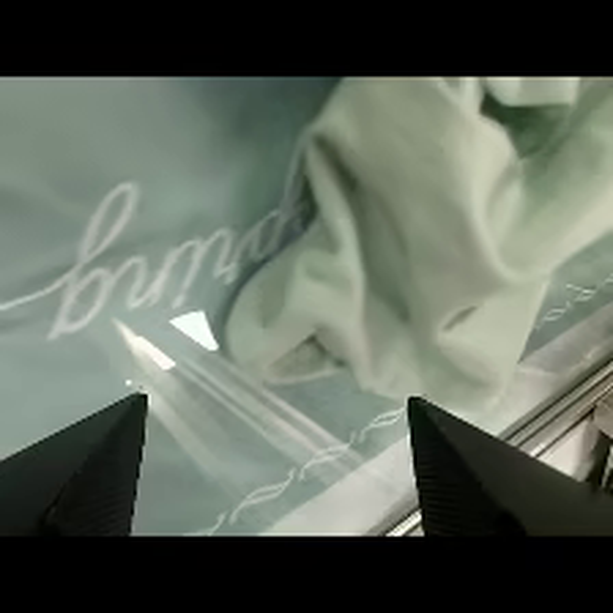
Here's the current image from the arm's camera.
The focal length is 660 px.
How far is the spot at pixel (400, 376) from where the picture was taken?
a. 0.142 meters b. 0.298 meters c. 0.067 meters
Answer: b.
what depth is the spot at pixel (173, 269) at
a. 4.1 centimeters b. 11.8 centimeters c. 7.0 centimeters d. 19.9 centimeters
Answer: d.
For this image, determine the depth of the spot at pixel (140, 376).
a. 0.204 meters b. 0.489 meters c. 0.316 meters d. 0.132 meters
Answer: a.
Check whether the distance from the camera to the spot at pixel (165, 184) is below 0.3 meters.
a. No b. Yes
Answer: b.
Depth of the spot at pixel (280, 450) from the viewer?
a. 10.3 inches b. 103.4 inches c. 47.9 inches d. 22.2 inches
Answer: a.
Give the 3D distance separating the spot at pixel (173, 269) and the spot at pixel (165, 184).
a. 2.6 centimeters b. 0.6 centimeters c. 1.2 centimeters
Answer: a.
